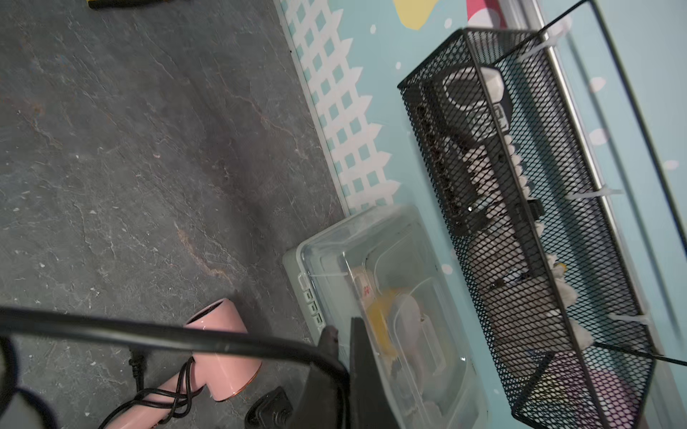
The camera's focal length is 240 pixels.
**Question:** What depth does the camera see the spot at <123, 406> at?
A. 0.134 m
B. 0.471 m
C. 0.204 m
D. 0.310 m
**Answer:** D. 0.310 m

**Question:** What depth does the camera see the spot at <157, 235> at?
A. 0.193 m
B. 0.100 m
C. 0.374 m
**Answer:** C. 0.374 m

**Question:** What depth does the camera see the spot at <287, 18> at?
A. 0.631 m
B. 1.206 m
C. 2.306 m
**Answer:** A. 0.631 m

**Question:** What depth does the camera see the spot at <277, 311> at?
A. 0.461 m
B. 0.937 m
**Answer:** A. 0.461 m

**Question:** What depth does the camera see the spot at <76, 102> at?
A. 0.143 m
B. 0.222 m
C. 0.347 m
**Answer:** C. 0.347 m

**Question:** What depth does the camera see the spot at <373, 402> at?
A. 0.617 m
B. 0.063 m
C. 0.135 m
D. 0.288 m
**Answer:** B. 0.063 m

